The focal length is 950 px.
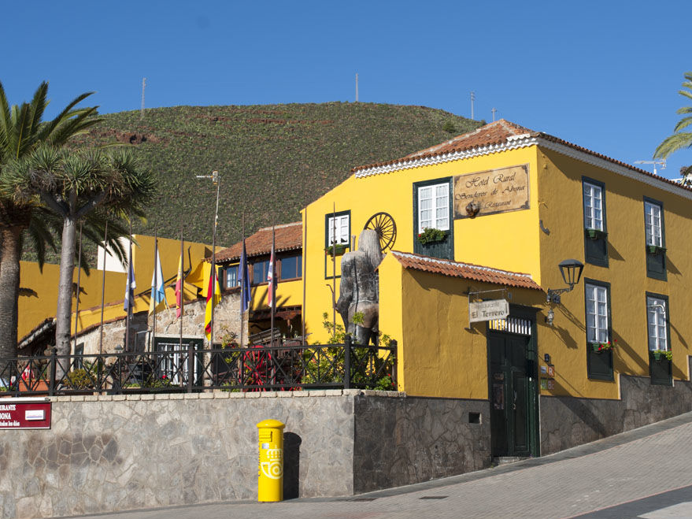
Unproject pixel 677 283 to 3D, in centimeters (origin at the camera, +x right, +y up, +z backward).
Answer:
(901, -67, -2530)

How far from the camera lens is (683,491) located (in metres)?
14.4

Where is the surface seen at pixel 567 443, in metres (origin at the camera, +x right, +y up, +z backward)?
(4.89, -4.07, -20.72)

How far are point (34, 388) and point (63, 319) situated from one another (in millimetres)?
1631

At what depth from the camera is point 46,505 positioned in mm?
18927

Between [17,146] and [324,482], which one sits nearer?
[324,482]

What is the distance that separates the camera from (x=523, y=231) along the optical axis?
21.5m

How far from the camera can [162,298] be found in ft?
99.4

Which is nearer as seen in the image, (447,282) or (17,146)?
(447,282)

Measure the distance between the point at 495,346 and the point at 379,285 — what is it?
125 inches

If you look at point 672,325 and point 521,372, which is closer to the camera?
point 521,372

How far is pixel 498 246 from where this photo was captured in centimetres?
2198

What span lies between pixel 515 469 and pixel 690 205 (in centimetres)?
1206

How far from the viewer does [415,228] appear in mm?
23852

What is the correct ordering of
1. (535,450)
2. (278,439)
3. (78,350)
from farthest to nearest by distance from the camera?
(78,350)
(535,450)
(278,439)

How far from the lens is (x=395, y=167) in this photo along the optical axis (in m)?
24.6

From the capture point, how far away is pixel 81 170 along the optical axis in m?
21.2

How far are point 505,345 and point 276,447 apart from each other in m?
5.87

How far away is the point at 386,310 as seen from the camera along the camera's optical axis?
58.1 feet

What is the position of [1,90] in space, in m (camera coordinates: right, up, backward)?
(-8.64, 4.25, -24.52)

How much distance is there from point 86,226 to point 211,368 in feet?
38.6

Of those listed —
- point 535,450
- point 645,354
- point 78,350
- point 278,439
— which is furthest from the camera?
point 78,350

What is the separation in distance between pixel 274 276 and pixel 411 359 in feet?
33.5
